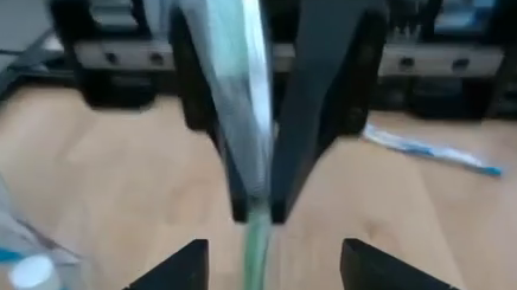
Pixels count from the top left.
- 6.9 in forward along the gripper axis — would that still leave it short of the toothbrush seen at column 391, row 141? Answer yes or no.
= Yes
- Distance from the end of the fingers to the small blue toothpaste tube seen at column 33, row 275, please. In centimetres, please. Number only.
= 17.2
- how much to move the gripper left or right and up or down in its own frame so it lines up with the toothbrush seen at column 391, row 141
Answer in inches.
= right by 7.1, down by 2.2
